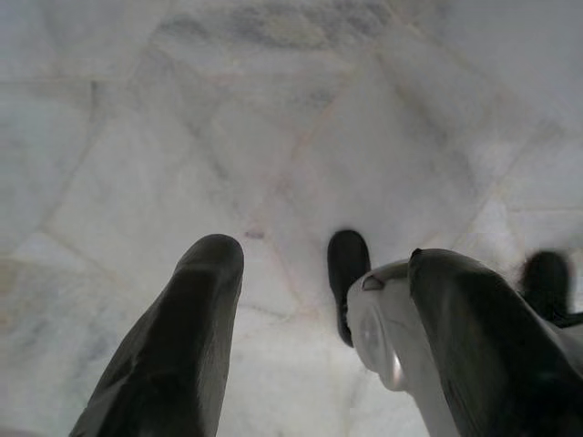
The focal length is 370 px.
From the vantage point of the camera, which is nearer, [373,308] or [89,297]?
[373,308]

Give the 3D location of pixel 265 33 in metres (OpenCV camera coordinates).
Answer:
(-0.047, -0.303, 0.601)

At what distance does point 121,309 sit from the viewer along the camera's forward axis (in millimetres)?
638

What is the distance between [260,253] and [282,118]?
0.745 feet

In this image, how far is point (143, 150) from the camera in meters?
0.625

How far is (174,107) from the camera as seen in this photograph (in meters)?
0.617

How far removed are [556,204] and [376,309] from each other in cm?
48.1

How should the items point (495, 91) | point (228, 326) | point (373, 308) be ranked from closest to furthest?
point (228, 326), point (373, 308), point (495, 91)

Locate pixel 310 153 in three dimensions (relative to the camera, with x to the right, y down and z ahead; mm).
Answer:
(26, -106, 608)

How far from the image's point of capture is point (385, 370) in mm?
303

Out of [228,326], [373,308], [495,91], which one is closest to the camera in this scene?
[228,326]

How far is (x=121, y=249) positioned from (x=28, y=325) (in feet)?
0.712

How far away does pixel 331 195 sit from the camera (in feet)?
2.001

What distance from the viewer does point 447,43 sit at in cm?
58.8

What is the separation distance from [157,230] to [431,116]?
0.495 metres

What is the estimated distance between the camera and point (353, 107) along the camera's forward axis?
60.0cm

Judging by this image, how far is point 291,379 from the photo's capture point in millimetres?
625

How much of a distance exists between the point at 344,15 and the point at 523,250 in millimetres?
483

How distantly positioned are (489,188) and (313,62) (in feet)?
1.161

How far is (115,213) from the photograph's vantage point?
63.2cm

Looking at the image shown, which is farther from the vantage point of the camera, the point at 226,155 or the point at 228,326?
the point at 226,155

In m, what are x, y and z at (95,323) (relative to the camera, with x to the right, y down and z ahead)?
(-0.349, 0.185, 0.641)
